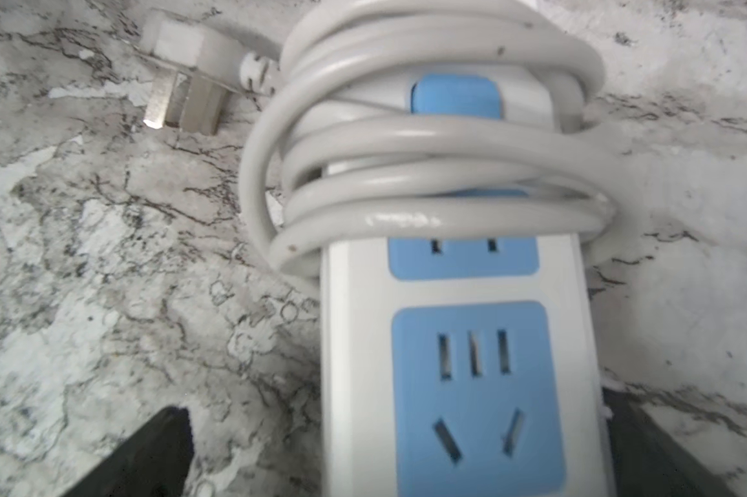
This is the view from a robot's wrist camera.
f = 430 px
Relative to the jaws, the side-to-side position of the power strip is 1.2 centimeters to the right.
